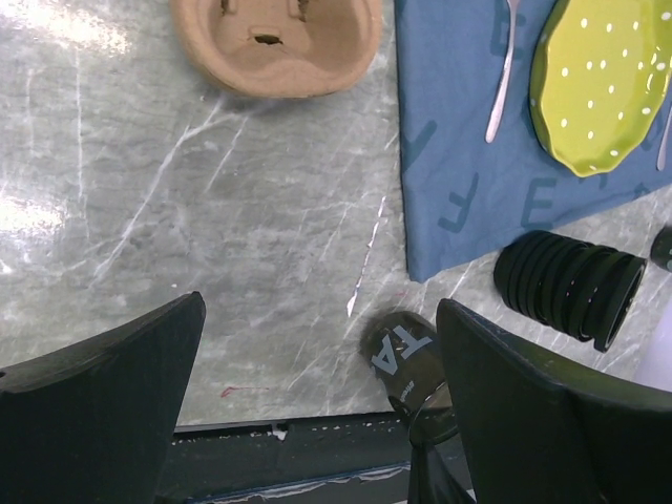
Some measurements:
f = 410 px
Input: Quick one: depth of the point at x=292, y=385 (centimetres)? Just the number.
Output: 36.0
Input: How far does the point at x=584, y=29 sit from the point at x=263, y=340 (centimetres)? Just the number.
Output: 39.6
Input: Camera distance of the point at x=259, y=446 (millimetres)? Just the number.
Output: 363
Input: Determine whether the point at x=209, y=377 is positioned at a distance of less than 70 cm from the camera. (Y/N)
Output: Y
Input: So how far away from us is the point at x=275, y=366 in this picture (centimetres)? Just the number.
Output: 34.6
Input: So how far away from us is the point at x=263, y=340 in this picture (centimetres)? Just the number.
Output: 33.2
